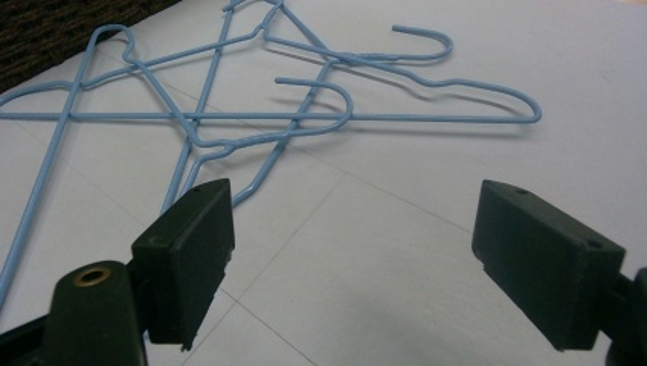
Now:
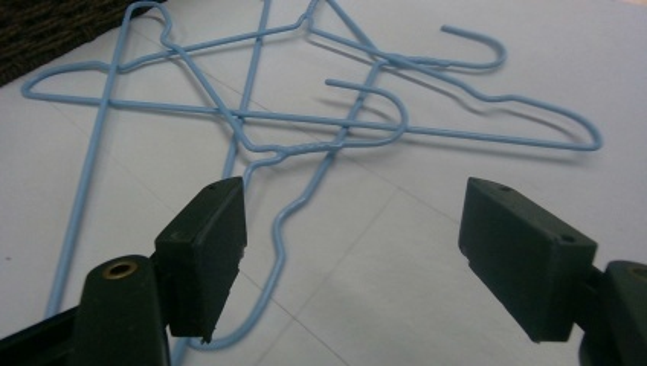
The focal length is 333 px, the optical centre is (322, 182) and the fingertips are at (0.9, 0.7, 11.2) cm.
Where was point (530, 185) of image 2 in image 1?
[477, 160]
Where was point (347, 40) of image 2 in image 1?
[300, 44]
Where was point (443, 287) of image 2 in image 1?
[388, 262]
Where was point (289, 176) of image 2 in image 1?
[239, 169]
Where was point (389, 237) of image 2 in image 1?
[335, 218]
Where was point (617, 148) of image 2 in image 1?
[557, 119]
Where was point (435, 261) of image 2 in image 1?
[381, 238]
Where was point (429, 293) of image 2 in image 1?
[374, 269]
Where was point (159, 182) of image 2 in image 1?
[113, 184]
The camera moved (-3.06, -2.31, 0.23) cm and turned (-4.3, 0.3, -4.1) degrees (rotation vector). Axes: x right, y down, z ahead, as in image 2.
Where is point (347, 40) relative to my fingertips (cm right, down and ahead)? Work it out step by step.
In image 1: (300, 44)
Lens distortion: small
With the camera's turn undone = (300, 44) rotated by (4.3, -0.3, 4.1) degrees = (309, 12)
Parallax in x = 309 - 347 = -38 px
Pixels from centre = 309 - 322 = -13 px
Depth = (focal length * move right - pixels from centre * move ahead) / parallax = (333 * (-3.06) - (-13) * 0.23) / (-38) = (-1018.98 - (-2.99)) / (-38) = -1015.99 / (-38) = 26.7 cm
Right of the camera = (x - centre x) * depth / focal length = (347 - 322) * 26.7 / 333 = 2.0 cm
Down from the camera = (y - centre y) * depth / focal length = (40 - 182) * 26.7 / 333 = -11.4 cm
From the fingertips = (right, down, depth) - fingertips = (2.0, -11.4, 26.7) - (0.9, 0.7, 11.2) = (1.1, -12.1, 15.5) cm
Would closing now pinch that exact spot? no
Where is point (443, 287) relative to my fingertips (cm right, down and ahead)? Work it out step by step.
In image 1: (388, 262)
Lens distortion: small
With the camera's turn undone = (388, 262) rotated by (4.3, -0.3, 4.1) degrees = (380, 240)
Parallax in x = 380 - 443 = -63 px
Pixels from centre = 380 - 322 = 58 px
Depth = (focal length * move right - pixels from centre * move ahead) / parallax = (333 * (-3.06) - 58 * 0.23) / (-63) = (-1018.98 - 13.34) / (-63) = -1032.32 / (-63) = 16.4 cm
Right of the camera = (x - centre x) * depth / focal length = (443 - 322) * 16.4 / 333 = 6.0 cm
Down from the camera = (y - centre y) * depth / focal length = (287 - 182) * 16.4 / 333 = 5.2 cm
From the fingertips = (right, down, depth) - fingertips = (6.0, 5.2, 16.4) - (0.9, 0.7, 11.2) = (5.1, 4.5, 5.2) cm
Would closing now pinch that exact spot? no
